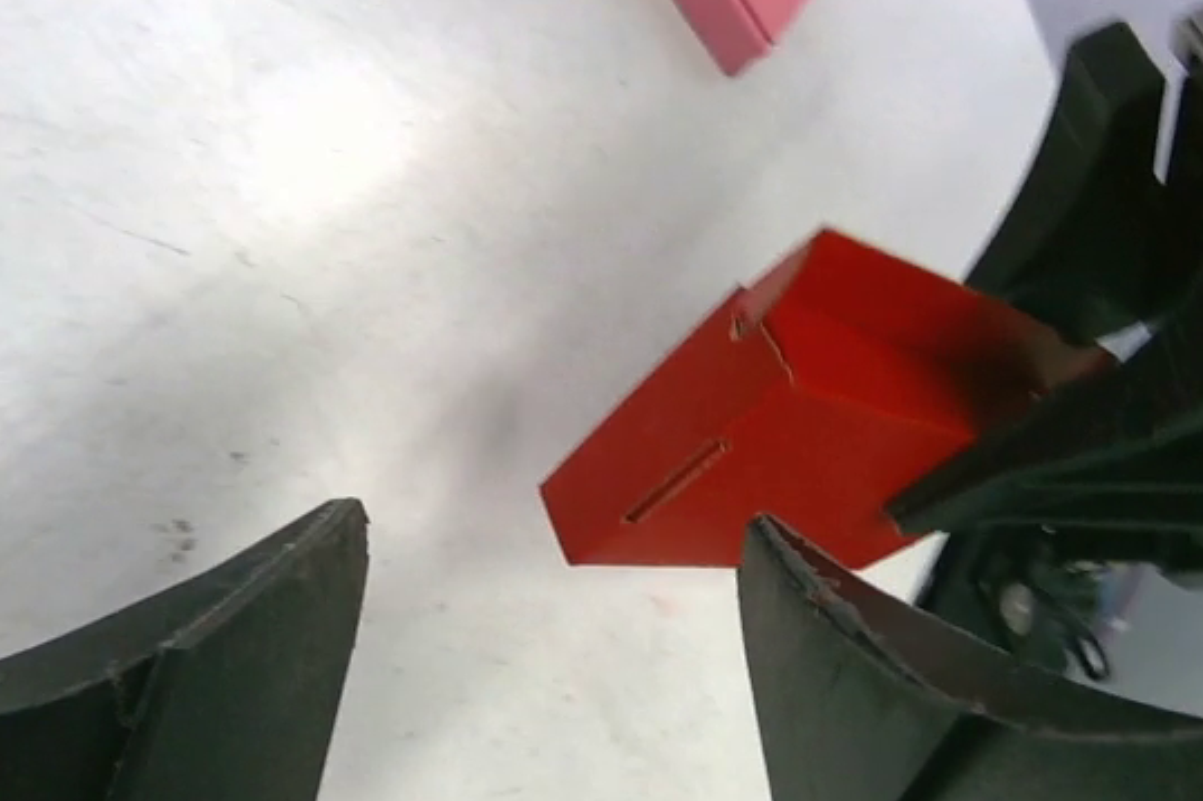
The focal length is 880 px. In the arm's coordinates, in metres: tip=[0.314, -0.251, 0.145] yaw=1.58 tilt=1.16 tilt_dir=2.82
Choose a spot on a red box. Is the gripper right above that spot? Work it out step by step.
Red box: pixel (839, 377)
Spot straight below the gripper: (293, 543)
Error right in the image ≈ 0.069 m
Error up in the image ≈ 0.034 m
Image right, in the arm's axes = (cos(yaw), sin(yaw)) = (cos(1.58), sin(1.58)) = (-0.009, 1.000)
Image up, in the arm's axes = (-sin(yaw), cos(yaw)) = (-1.000, -0.009)
Move = error right · image right + error up · image up = 0.069 · (-0.009, 1.000) + 0.034 · (-1.000, -0.009) = (-0.035, 0.069) m
Target = tip + move = (0.314, -0.251) + (-0.035, 0.069) = (0.279, -0.182) m
Length of the move = √((-0.035)² + 0.069²) = 0.077 m
Lined up (within 0.02 m)? 0.077 ≥ 0.02, so no
